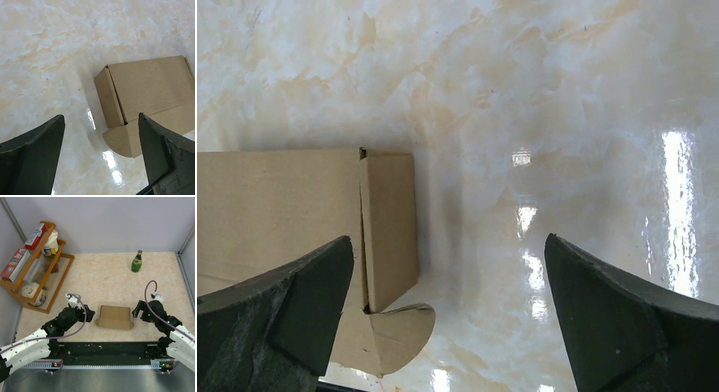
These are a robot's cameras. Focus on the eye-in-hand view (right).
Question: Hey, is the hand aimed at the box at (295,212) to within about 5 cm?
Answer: no

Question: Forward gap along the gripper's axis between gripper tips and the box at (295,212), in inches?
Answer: Something like 1.5 in.

